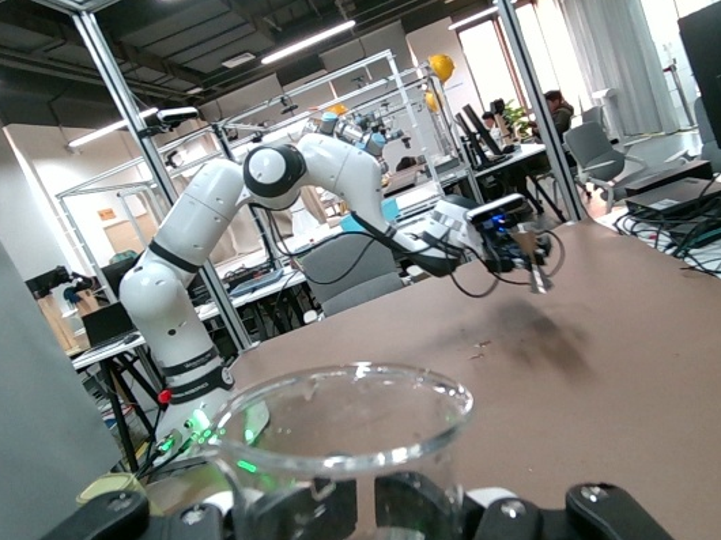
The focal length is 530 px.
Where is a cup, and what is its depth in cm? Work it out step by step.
Location: (333, 457)
Opposite edges: (226, 476), (455, 476)
Apparent span = 455 − 226 = 229 px
Actual span ≈ 4.5 cm
Distance = focal length × actual span ÷ apparent span = 530 × 4.5 ÷ 229 = 10.4 cm
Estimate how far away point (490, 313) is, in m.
1.203
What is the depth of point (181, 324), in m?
1.000
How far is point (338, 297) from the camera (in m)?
2.524
